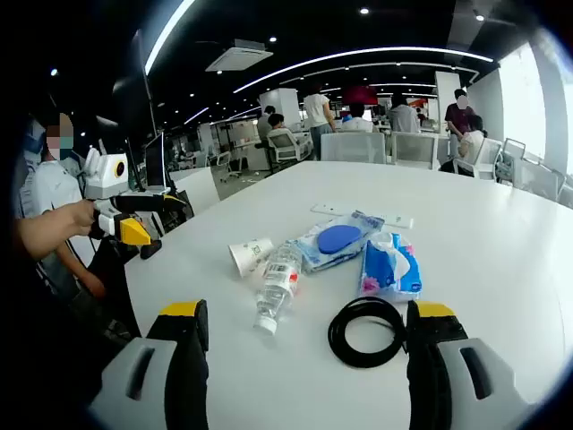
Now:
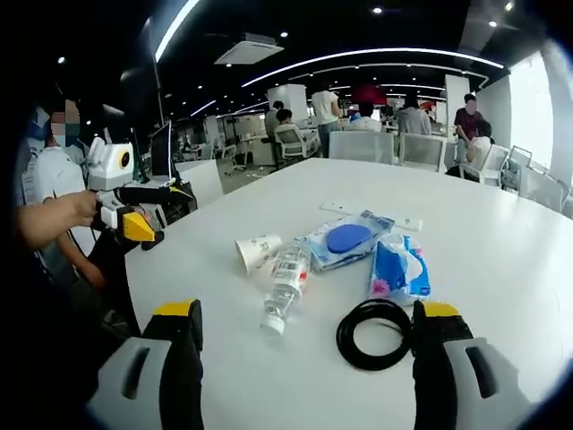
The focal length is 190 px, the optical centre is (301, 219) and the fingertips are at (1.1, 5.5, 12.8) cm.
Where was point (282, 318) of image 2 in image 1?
[274, 319]
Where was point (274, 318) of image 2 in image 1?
[266, 318]
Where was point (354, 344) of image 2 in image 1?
[346, 342]
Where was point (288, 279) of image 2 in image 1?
[278, 281]
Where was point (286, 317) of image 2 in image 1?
[278, 317]
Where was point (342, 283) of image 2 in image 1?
[333, 283]
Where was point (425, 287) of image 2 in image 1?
[416, 283]
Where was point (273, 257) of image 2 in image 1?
[265, 260]
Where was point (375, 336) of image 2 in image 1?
[367, 333]
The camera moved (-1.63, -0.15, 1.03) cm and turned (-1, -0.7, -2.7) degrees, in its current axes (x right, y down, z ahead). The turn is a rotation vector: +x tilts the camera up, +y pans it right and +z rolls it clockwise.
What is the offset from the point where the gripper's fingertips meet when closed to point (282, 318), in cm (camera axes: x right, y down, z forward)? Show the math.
Match in image 1: (274, 319)
Lens distortion: too large to triangulate
Depth ≈ 24.4 cm
Right of the camera ≈ -2.8 cm
Down from the camera ≈ 14.2 cm
From the fingertips = (right, down, depth) − fingertips = (-2.8, 14.2, 24.4) − (1.1, 5.5, 12.8) = (-3.9, 8.7, 11.6) cm
Would closing now pinch that exact spot? no
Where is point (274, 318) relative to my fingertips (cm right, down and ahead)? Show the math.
Match in image 1: (266, 318)
Lens distortion: too large to triangulate
Depth ≈ 24.2 cm
Right of the camera ≈ -3.9 cm
Down from the camera ≈ 14.1 cm
From the fingertips = (right, down, depth) − fingertips = (-3.9, 14.1, 24.2) − (1.1, 5.5, 12.8) = (-5.0, 8.6, 11.4) cm
Would closing now pinch that exact spot? no
